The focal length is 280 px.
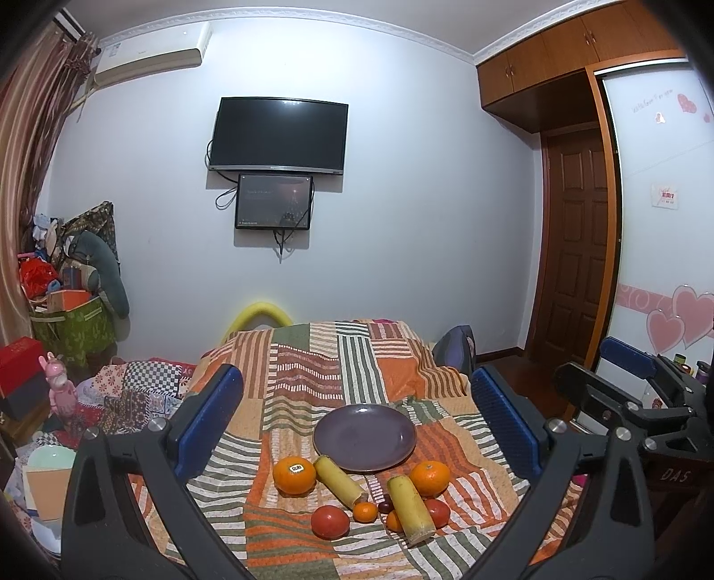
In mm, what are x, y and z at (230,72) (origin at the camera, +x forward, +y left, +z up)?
(1112, 753, 1270)

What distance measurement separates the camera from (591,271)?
145.9cm

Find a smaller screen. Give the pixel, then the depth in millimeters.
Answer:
(273, 202), 1291 millimeters

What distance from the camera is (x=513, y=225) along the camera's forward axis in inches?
74.39

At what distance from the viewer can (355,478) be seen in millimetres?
358

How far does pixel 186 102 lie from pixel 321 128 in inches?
33.41

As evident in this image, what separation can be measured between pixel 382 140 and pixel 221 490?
1710 millimetres

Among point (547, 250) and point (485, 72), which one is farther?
point (547, 250)

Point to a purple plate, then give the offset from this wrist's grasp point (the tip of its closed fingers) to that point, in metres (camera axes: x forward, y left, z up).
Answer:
(365, 437), offset (0.332, -0.014, -0.248)

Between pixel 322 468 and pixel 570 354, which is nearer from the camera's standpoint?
pixel 322 468

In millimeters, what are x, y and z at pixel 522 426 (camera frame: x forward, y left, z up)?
(73, -57, -47)

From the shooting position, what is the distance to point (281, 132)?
4.061ft

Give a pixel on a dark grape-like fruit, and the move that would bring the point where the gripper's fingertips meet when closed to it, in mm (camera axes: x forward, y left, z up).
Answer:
(385, 507), offset (160, -38, -270)

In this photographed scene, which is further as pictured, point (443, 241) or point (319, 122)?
point (443, 241)

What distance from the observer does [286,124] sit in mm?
1234

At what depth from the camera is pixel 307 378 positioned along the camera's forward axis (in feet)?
2.051

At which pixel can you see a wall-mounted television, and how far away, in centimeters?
(279,135), 123.7 centimeters

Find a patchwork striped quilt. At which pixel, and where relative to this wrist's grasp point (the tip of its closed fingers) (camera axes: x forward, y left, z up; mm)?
[339,384], offset (523, 45, -205)

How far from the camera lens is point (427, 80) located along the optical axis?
1.460m

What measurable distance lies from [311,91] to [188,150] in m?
0.776

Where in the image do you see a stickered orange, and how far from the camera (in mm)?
(295, 475), 320 mm

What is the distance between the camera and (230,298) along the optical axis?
139.0 centimetres

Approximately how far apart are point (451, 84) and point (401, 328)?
179.6 cm
